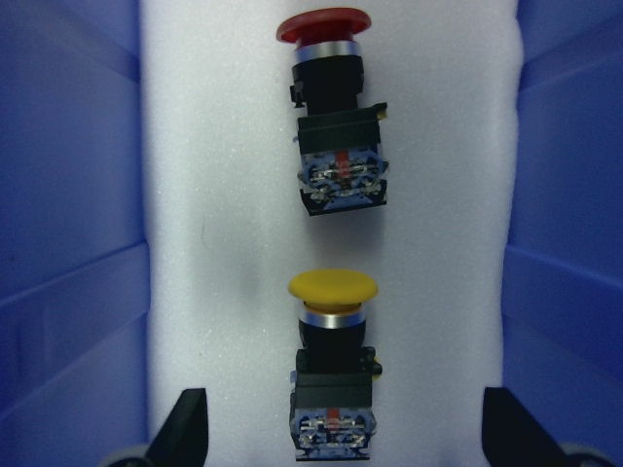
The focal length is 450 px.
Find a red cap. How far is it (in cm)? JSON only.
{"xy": [325, 24], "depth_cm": 16.9}
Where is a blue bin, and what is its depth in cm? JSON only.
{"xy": [74, 255], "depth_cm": 15.3}
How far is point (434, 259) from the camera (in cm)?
21.4
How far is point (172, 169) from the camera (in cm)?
20.7
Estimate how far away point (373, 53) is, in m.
0.202
